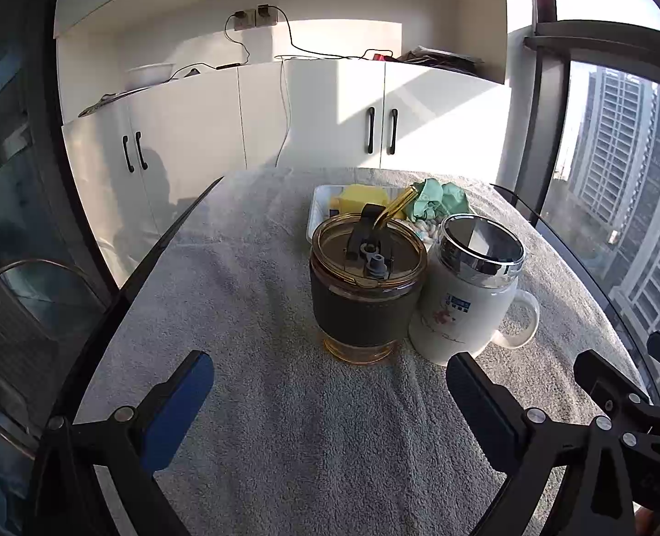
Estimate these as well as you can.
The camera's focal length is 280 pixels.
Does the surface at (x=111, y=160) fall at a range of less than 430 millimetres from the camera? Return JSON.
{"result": false}
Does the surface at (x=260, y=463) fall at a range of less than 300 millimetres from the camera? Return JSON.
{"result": true}
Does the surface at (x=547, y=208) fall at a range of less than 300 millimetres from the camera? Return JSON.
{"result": false}
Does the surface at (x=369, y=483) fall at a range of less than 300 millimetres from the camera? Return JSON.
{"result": true}
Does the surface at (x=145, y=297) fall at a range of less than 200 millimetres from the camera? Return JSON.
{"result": false}
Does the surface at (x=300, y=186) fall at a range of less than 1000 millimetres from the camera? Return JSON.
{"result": true}
